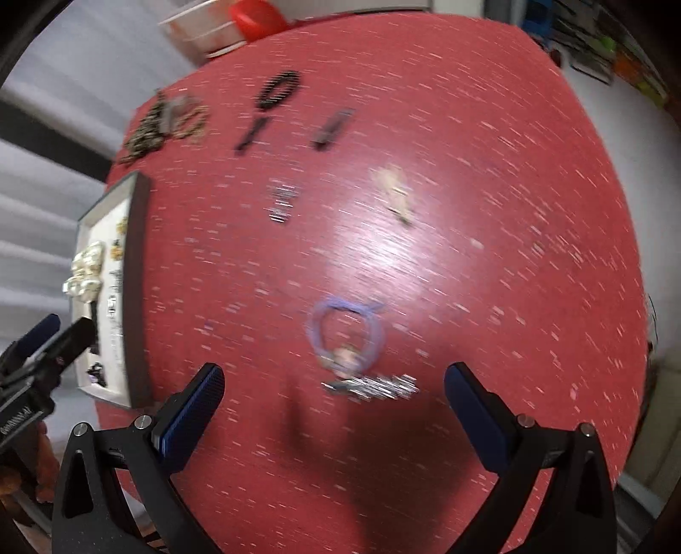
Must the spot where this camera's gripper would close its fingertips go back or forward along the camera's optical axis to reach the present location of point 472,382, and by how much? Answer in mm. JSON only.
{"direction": "back", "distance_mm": 43}

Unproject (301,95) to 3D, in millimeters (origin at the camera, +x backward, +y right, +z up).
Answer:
(-230, -35, 215)

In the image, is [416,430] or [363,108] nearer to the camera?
[416,430]

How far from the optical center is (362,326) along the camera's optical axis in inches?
7.41

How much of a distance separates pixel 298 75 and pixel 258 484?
44.7 cm

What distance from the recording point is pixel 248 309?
0.213 metres

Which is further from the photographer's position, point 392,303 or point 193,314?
point 193,314

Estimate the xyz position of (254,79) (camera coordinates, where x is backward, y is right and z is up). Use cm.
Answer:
(-25.7, -10.6, 28.6)

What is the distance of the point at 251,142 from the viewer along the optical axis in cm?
23.7

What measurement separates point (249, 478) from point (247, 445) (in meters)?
0.042

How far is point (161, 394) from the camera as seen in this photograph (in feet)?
0.766

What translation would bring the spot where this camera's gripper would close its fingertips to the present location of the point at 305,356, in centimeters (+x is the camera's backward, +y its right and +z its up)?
(-6.7, -2.2, -1.5)

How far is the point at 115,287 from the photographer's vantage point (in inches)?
10.59

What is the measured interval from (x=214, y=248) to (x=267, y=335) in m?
0.100

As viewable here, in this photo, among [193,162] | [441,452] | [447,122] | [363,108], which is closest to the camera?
[441,452]

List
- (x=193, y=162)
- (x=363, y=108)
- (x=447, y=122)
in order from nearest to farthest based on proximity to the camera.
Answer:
(x=447, y=122), (x=363, y=108), (x=193, y=162)

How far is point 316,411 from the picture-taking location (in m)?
0.190

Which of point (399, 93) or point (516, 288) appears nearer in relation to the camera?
point (516, 288)

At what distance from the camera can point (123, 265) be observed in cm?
22.9

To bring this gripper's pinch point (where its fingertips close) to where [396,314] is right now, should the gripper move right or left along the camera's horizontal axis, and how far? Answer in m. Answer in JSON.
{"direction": "right", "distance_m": 0.044}

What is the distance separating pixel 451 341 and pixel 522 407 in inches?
3.42

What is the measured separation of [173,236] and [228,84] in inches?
9.50

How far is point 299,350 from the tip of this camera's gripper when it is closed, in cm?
7.5

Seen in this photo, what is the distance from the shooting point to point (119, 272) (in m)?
0.224

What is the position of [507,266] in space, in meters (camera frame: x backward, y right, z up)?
(-0.166, 0.131, 0.018)

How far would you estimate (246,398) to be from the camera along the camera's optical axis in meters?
0.206

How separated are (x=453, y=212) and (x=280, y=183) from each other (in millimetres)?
150
